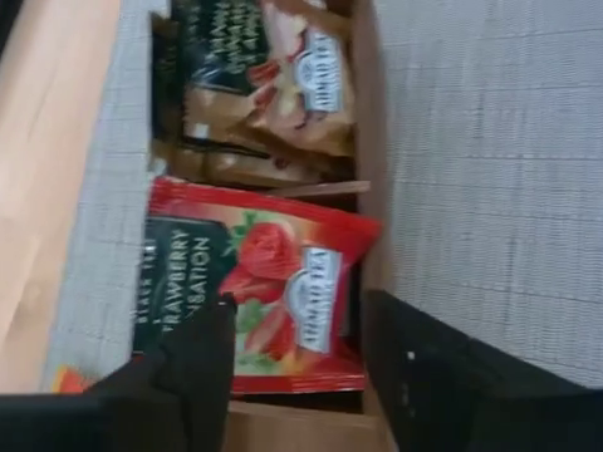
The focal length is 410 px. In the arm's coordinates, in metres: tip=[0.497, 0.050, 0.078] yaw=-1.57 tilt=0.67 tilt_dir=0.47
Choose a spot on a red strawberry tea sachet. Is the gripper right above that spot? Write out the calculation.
Red strawberry tea sachet: at (268, 295)
Spot straight below the gripper: (309, 305)
Offset right in the picture ~ -0.012 m
Offset up in the picture ~ 0.003 m
Picture right, in the arm's axes = (cos(yaw), sin(yaw)) = (cos(-1.57), sin(-1.57)) = (0.001, -1.000)
Picture up, in the arm's axes = (-sin(yaw), cos(yaw)) = (1.000, 0.001)
Move = offset right * picture right + offset up * picture up = -0.012 * (0.001, -1.000) + 0.003 * (1.000, 0.001) = (0.003, 0.012) m
New position = tip + move = (0.497, 0.050) + (0.003, 0.012) = (0.500, 0.062) m
Length of the move = sqrt(0.003**2 + 0.012**2) = 0.012 m
Lined up (within 0.02 m)? 0.012 < 0.02, so yes
